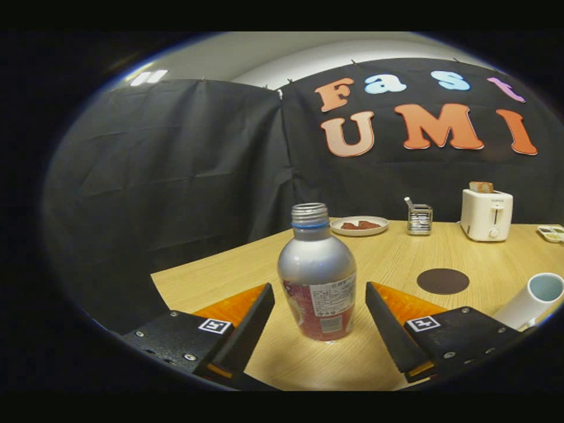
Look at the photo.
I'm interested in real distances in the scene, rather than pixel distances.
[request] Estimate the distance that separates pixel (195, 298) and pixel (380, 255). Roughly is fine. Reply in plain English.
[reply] Straight-line distance, pixel (195, 298) to pixel (380, 255): 0.43 meters.
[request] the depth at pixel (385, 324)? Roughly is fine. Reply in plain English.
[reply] Seen from the camera, pixel (385, 324) lies at a depth of 0.09 meters.
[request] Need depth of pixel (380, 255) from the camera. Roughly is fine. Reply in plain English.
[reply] The distance between the lens and pixel (380, 255) is 0.41 meters.
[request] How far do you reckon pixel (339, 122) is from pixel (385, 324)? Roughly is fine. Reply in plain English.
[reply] The Euclidean distance from pixel (339, 122) to pixel (385, 324) measures 1.22 meters.
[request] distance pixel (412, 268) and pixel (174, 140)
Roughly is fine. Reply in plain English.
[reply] As the crow flies, pixel (412, 268) to pixel (174, 140) is 1.25 meters.
